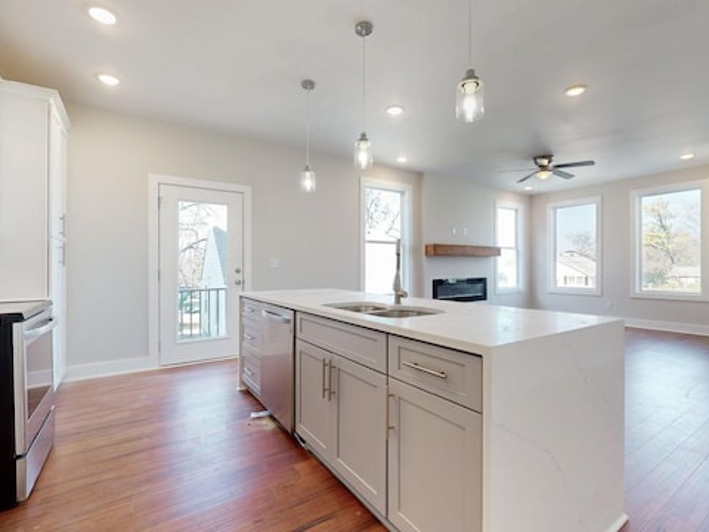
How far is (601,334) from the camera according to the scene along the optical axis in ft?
4.77

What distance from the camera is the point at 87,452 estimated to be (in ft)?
7.42

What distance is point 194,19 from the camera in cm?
242

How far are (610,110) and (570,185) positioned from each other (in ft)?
12.7

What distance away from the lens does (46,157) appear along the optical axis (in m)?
2.88

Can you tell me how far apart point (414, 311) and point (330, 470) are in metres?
0.96

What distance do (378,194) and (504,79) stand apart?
9.82ft

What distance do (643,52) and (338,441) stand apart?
10.9 feet

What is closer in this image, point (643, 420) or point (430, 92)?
point (643, 420)

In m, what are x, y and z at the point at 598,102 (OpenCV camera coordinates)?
(2.31, -1.54, 3.53)

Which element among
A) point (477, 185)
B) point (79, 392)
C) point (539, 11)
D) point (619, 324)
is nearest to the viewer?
point (619, 324)

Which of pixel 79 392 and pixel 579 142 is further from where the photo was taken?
pixel 579 142

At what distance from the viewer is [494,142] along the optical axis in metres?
4.73

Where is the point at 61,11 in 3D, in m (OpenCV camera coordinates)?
(-1.76, -1.53, 2.34)

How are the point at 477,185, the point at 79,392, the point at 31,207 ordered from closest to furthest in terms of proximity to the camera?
the point at 31,207, the point at 79,392, the point at 477,185

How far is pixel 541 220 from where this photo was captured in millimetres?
7957

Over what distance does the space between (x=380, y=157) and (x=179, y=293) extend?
3.17m

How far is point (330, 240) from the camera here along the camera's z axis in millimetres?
5238

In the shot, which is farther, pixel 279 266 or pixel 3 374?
pixel 279 266

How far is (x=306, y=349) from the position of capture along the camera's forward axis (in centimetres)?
217

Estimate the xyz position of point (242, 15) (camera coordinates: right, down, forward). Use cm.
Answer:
(-68, -155, 237)

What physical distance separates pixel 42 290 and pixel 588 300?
8.05m

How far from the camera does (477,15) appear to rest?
2.31m
